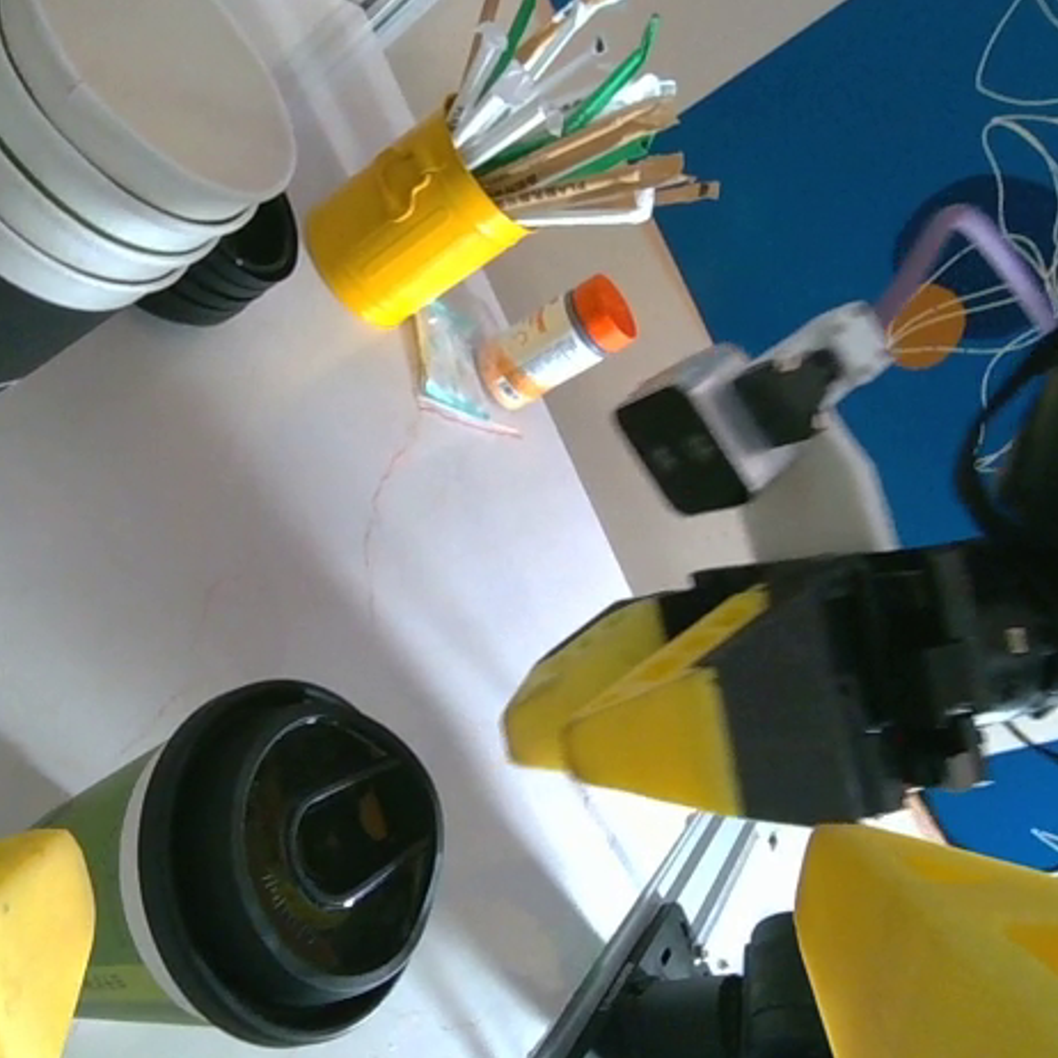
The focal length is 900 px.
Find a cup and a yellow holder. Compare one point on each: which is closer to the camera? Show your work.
Cup: at (259, 850), depth: about 20.8 cm
Yellow holder: at (408, 230), depth: about 51.9 cm
Comparison: 20.8 < 51.9
Answer: cup
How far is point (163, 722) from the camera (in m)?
0.349
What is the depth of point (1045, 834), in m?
0.653
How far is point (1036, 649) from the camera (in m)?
0.252
